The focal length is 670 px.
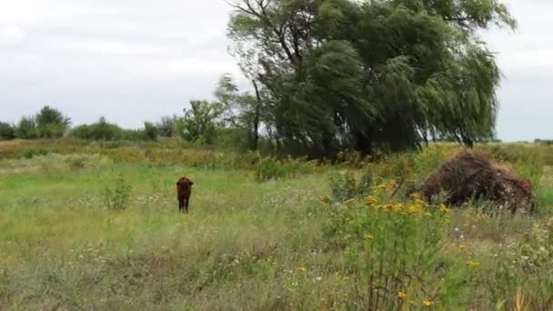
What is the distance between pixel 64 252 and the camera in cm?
637

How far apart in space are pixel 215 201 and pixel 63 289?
597cm

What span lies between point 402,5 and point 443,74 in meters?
3.73

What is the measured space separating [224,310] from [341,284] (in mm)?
931

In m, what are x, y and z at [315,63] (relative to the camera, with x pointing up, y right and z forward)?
(3.96, 1.66, 28.78)

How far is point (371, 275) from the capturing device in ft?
14.7

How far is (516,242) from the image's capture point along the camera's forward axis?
673cm

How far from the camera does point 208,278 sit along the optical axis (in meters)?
5.66

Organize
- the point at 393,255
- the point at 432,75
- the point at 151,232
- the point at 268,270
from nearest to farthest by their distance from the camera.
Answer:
the point at 393,255 → the point at 268,270 → the point at 151,232 → the point at 432,75

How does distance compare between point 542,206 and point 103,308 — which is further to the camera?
point 542,206

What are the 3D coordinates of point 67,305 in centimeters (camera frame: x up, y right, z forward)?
(-111, -155, 498)

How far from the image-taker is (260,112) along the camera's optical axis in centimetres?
3028

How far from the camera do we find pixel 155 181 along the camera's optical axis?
16.6 meters

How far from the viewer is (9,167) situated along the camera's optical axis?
103ft

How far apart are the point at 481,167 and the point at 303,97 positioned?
1788cm

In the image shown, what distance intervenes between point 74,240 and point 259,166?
11.3m

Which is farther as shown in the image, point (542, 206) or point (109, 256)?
point (542, 206)

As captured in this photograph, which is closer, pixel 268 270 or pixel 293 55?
pixel 268 270

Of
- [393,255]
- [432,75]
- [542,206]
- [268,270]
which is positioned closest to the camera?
[393,255]

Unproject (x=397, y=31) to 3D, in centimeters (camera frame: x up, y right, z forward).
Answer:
(553, 537, 2989)

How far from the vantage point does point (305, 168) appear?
1938cm

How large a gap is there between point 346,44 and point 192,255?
23.8m

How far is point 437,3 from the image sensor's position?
3189cm
